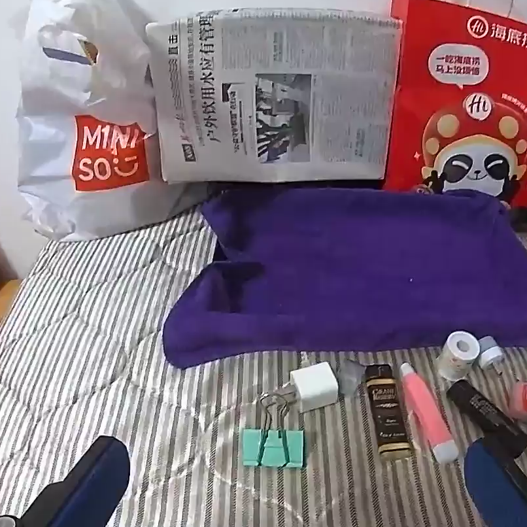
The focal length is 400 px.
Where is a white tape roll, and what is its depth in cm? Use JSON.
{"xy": [459, 354], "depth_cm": 29.6}
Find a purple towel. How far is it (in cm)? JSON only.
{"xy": [310, 268], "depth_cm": 39.8}
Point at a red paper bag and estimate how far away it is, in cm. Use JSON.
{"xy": [484, 87], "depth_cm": 36.8}
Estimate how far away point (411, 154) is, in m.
0.433
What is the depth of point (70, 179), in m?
0.367
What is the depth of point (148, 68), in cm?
32.2
